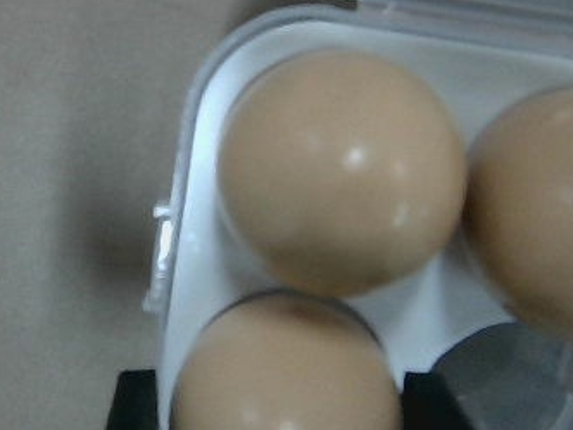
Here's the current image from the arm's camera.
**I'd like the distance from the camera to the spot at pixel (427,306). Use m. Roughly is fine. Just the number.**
0.15

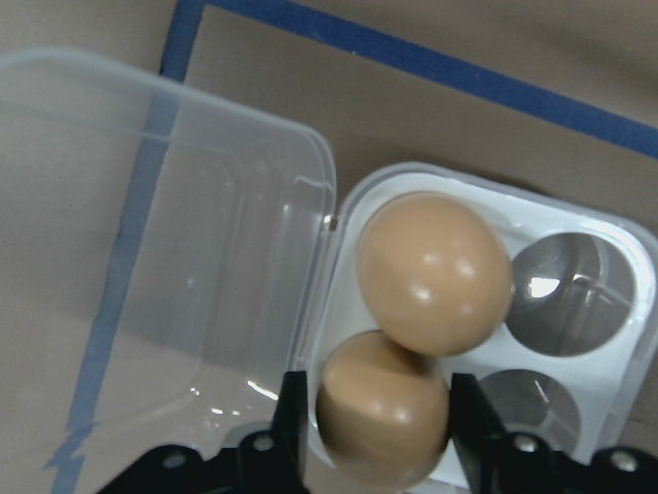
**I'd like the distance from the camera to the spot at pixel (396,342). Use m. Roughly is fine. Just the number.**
0.14

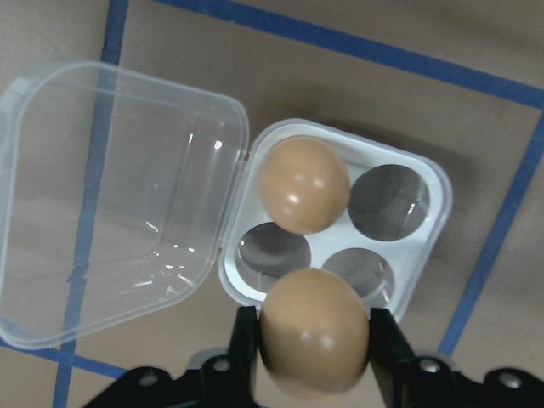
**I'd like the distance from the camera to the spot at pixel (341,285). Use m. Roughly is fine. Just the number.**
0.14

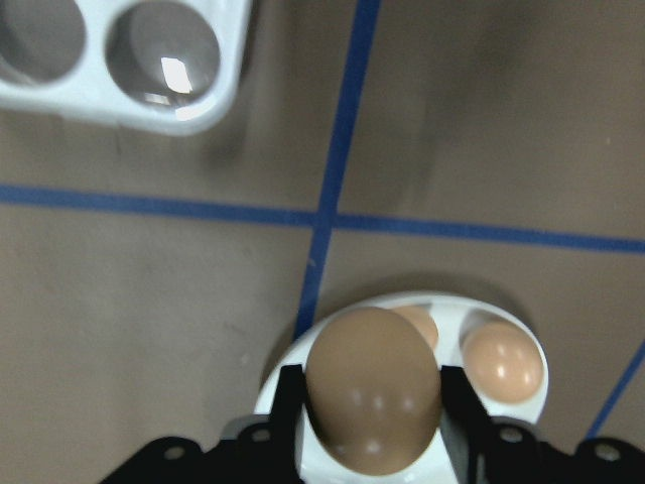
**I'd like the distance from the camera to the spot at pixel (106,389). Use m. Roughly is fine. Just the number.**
0.27

